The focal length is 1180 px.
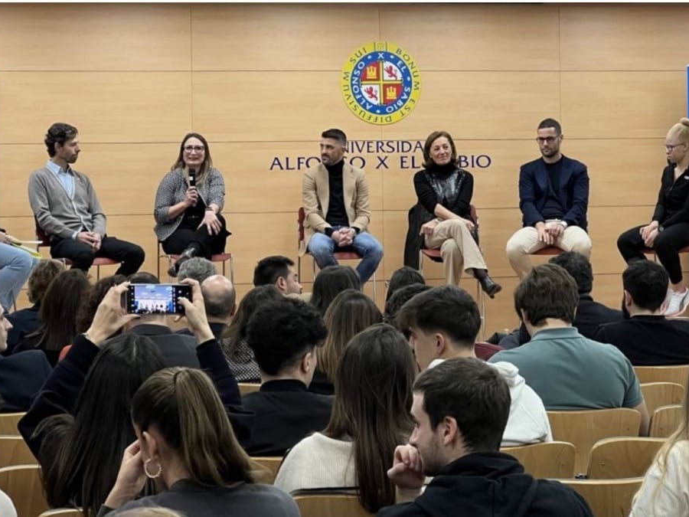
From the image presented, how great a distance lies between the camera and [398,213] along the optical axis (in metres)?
9.71

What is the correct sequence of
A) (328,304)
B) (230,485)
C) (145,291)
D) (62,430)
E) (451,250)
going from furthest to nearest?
(451,250) → (328,304) → (145,291) → (62,430) → (230,485)

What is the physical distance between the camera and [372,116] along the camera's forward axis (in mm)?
9655

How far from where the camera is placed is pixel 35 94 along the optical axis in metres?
9.33

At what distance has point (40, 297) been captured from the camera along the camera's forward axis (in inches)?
233

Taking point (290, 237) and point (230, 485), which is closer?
point (230, 485)

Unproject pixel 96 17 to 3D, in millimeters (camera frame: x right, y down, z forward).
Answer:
(-1972, -1914, 9414)

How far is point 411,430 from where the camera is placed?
3.04 metres

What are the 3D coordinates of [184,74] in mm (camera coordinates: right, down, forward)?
(-1286, -1480, 9518)

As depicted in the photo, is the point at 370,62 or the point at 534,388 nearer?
the point at 534,388

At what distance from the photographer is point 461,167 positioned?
9673 mm

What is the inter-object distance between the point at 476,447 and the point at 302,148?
7.28m

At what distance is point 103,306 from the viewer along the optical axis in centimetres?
341

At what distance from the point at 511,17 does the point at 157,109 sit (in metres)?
3.01

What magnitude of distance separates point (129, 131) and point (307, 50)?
5.17 ft

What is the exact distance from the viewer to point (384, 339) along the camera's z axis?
122 inches

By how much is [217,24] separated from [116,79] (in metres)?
0.92

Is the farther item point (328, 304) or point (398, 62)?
point (398, 62)

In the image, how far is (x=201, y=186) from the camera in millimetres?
8672

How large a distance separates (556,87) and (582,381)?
6.09 metres

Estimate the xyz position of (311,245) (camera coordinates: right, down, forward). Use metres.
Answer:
(-0.24, -0.09, 8.56)

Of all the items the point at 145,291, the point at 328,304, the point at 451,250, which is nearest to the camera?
the point at 145,291

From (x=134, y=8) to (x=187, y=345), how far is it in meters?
6.00
